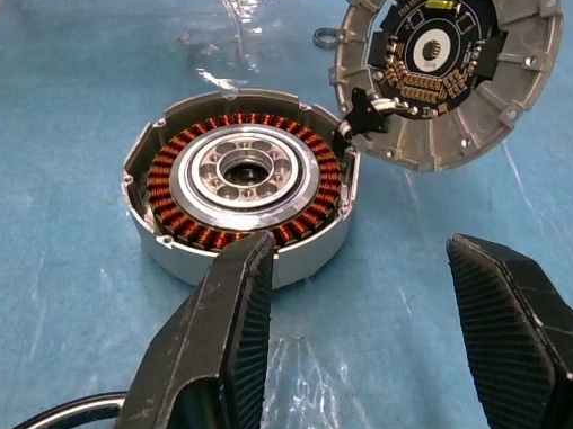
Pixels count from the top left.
Query: depth of the housing located at 241,178
A: 188 millimetres
B: 563 millimetres
C: 973 millimetres
D: 325 millimetres
Result: A
Query: depth of pixel 415,253
A: 189 millimetres
B: 92 millimetres
Result: A
Query: depth of pixel 155,196
A: 357 millimetres
B: 171 millimetres
C: 82 millimetres
Result: B
Query: depth of pixel 142,35
A: 949 millimetres
B: 640 millimetres
C: 431 millimetres
D: 291 millimetres
Result: D
Query: depth of pixel 16,398
A: 73 millimetres
B: 51 millimetres
C: 152 millimetres
D: 105 millimetres
Result: C
Query: depth of pixel 120,383
A: 622 millimetres
B: 155 millimetres
C: 77 millimetres
D: 310 millimetres
Result: B
Query: Pixel 492,367 vs pixel 49,248, which is nearer the lens?
A: pixel 492,367
B: pixel 49,248
Result: A
Query: Pixel 49,248 to the housing located at 241,178, how far?
A: 85 millimetres
B: 152 millimetres
C: 274 millimetres
Result: A
